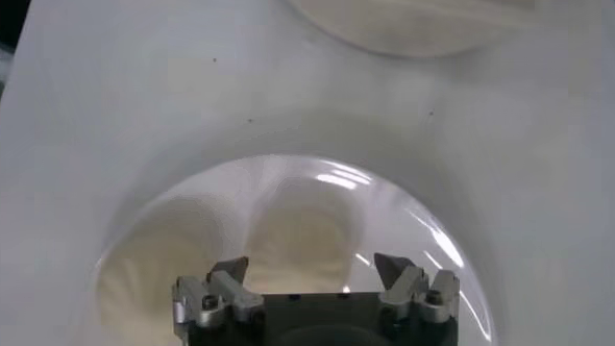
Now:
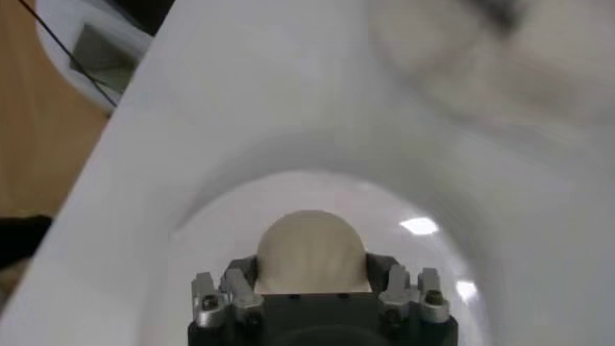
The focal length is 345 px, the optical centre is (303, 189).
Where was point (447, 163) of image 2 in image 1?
[391, 114]
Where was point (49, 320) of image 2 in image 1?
out of view
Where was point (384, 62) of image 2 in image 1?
[291, 20]
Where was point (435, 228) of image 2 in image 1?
[394, 190]
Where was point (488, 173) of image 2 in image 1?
[439, 115]
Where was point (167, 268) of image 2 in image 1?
[91, 321]
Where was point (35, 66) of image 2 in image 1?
out of view
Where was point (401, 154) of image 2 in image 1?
[338, 118]
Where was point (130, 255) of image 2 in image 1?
[47, 318]
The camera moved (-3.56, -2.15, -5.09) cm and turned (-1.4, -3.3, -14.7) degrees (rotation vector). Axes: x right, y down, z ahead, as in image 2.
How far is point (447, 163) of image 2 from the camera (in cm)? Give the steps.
In image 1: (391, 114)
Lens distortion: small
Without the rotation = (391, 114) rotated by (1.4, 3.3, 14.7) degrees = (431, 132)
Disparity in y = 132 - 163 = -31 px
Pixels from centre = 132 - 189 = -57 px
Depth = (focal length × move down - pixels from centre × move ahead) / disparity = (345 × (-2.15) - (-57) × (-5.09)) / (-31) = (-741.75 - 290.13) / (-31) = -1031.88 / (-31) = 33.3 cm
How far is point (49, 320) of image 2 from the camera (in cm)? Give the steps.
In image 1: out of view, so can't triangulate
Depth ≈ 32.5 cm
